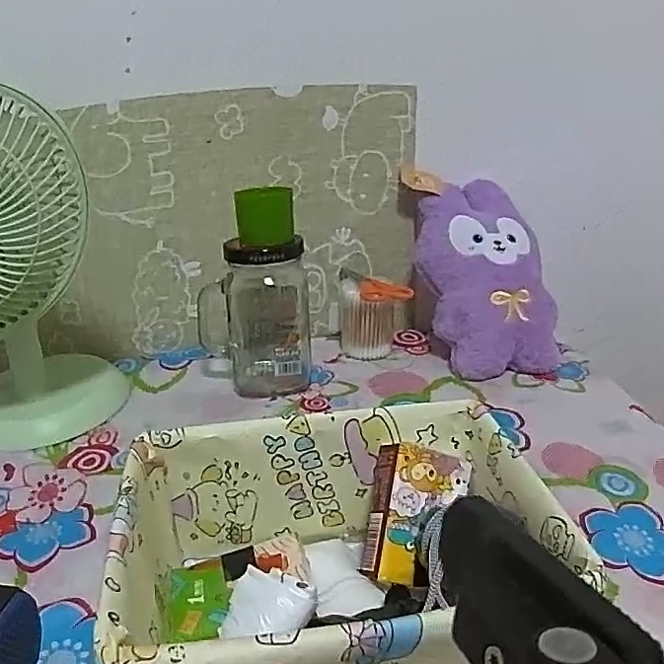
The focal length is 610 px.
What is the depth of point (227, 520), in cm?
33.9
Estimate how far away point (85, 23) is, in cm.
49.3
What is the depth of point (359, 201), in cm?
62.5
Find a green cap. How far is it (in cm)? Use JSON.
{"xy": [261, 207], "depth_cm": 49.1}
